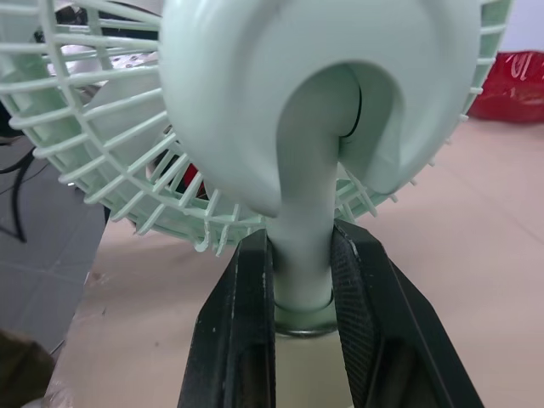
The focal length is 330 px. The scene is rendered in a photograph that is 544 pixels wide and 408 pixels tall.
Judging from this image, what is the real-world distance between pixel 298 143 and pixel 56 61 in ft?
0.178

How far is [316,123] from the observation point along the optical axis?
0.200 ft

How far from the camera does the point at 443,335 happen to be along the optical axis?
0.199ft

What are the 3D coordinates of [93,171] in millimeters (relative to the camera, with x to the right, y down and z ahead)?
(-45, -9, 82)

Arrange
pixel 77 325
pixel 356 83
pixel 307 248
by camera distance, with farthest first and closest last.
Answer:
pixel 77 325 → pixel 307 248 → pixel 356 83

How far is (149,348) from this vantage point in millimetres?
231

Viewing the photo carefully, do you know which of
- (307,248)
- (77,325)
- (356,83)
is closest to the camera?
(356,83)

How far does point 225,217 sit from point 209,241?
0.037 ft

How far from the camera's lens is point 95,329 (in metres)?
0.249

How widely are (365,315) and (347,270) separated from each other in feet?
0.039

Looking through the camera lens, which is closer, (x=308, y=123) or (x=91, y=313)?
(x=308, y=123)

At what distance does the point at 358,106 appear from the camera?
6.1cm

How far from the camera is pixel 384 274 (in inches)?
2.62

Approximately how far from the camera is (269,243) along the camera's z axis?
0.269 ft

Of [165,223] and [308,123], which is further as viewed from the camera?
[165,223]

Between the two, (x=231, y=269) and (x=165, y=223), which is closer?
(x=231, y=269)

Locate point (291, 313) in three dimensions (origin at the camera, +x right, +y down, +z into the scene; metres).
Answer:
(0.005, 0.031, 0.098)

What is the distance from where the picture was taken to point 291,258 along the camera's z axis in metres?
0.086

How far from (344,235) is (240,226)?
0.034 meters

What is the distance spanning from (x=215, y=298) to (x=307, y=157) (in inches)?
1.31

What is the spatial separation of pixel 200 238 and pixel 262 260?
0.040m

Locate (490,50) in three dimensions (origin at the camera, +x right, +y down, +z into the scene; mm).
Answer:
(59, -43, 90)

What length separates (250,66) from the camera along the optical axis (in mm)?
53
